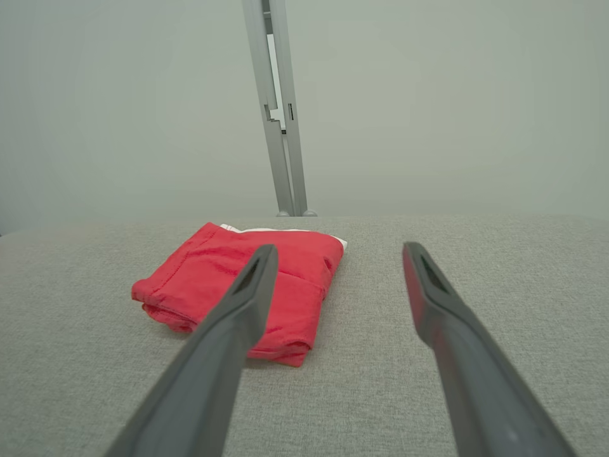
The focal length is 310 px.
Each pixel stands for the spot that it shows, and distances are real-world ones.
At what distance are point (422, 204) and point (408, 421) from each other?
0.620 meters

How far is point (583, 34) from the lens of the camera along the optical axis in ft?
1.733

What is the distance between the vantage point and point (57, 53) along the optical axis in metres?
0.742

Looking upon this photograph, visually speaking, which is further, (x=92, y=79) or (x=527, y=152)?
(x=92, y=79)

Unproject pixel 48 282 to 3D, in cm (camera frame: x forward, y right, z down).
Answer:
(39.2, -30.8, 6.5)

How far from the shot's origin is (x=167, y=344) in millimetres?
276

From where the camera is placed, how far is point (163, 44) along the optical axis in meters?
0.688

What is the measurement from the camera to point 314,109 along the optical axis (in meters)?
0.693

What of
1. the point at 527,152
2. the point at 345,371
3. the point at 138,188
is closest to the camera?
the point at 345,371

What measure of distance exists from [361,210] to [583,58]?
539mm

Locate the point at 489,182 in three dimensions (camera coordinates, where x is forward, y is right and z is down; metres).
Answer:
(0.691, 0.425, -0.106)

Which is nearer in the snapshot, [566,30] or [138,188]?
[566,30]

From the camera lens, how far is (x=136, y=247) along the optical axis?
44.4cm

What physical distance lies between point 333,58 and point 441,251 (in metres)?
0.482

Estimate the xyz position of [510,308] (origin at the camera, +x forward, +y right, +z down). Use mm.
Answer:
(265, 183, 72)

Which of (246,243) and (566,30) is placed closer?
(246,243)

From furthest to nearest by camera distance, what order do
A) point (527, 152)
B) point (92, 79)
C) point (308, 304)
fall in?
point (92, 79)
point (527, 152)
point (308, 304)

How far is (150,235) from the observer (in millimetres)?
476

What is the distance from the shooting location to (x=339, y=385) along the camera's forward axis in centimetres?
22.4

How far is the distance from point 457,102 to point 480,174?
0.172 metres

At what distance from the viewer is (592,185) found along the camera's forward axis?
64.6 centimetres

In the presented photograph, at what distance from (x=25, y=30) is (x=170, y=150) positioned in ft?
1.364

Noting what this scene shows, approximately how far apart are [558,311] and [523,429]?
0.279 meters
